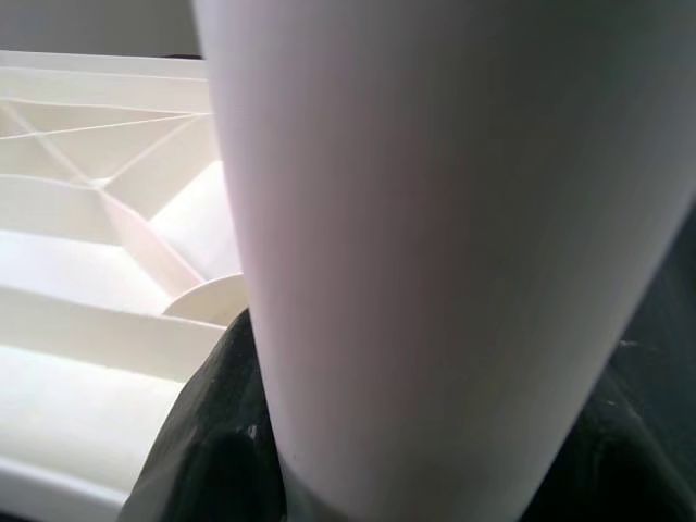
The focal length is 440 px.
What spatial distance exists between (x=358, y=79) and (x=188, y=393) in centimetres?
5.1

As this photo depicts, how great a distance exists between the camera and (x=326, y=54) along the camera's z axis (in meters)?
0.04

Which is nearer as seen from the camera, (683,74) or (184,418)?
(683,74)

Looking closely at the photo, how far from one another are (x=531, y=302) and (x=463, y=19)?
31mm

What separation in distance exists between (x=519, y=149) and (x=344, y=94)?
17mm

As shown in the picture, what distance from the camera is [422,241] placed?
0.05m

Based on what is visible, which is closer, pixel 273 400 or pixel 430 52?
pixel 430 52

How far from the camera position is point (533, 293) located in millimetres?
49

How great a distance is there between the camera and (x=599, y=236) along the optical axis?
46 mm

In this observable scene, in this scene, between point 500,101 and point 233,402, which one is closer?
point 500,101

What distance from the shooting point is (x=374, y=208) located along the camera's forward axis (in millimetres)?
45

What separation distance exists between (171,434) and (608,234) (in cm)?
6.0

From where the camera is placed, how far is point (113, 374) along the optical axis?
0.424 ft

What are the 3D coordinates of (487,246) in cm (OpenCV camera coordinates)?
(1.5, -0.1, 4.6)

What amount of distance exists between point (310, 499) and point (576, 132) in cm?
5.6

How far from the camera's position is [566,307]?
0.05 m

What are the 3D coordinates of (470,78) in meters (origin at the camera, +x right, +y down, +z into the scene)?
(0.011, -0.016, 0.038)

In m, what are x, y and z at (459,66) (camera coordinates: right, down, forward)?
(0.010, -0.016, 0.037)

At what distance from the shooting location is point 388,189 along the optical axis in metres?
0.04

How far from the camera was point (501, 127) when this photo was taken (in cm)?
4.0
